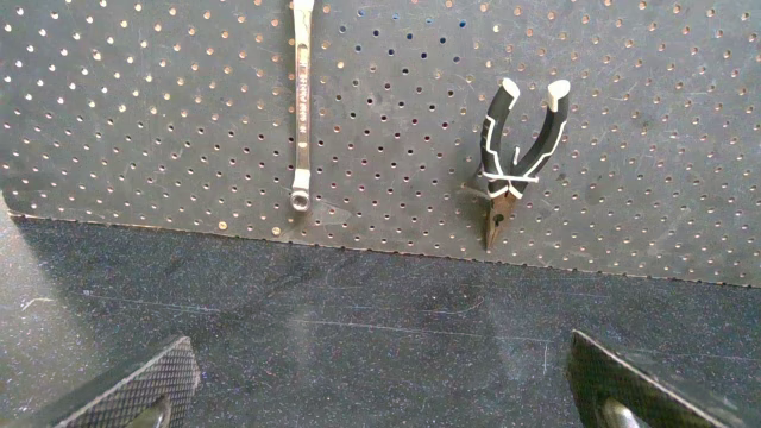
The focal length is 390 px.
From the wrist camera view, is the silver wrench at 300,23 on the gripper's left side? Yes.
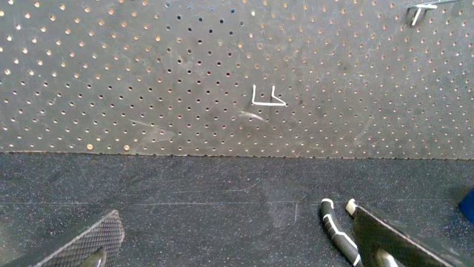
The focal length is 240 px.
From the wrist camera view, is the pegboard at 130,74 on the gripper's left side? Yes.
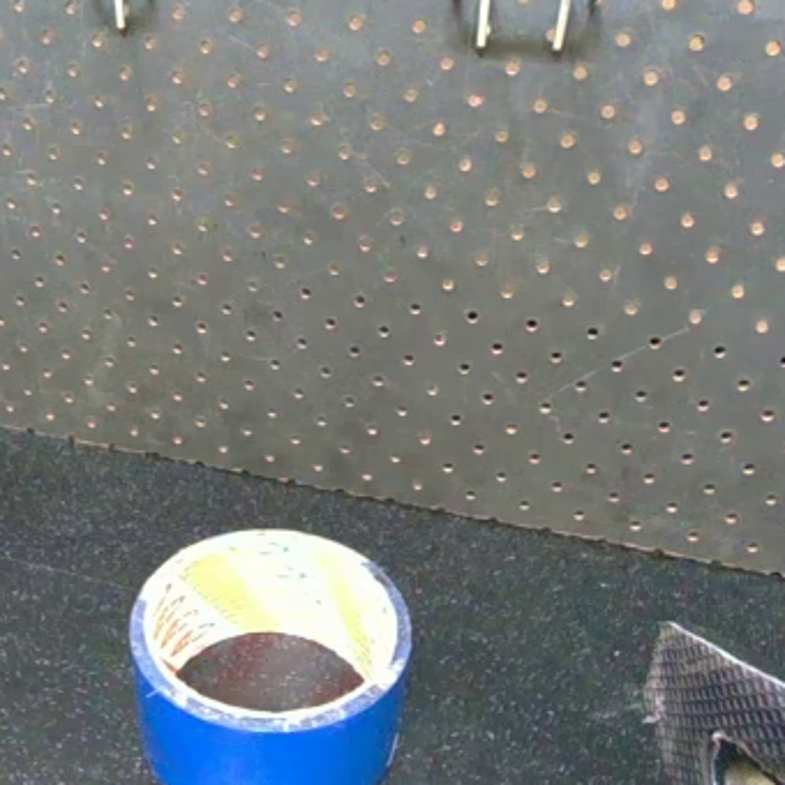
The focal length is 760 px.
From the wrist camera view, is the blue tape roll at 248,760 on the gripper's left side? Yes.
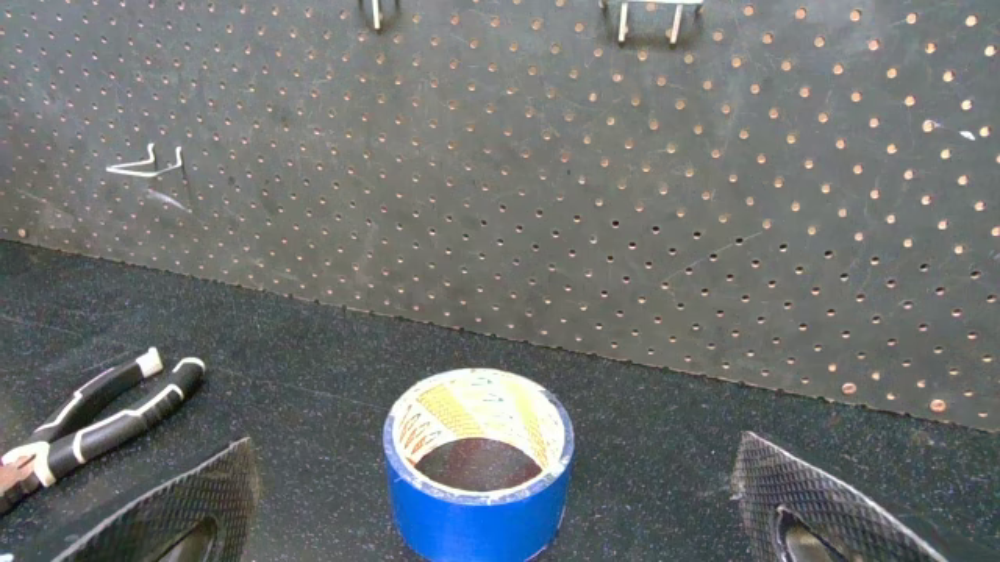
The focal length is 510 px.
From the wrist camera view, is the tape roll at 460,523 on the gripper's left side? Yes.
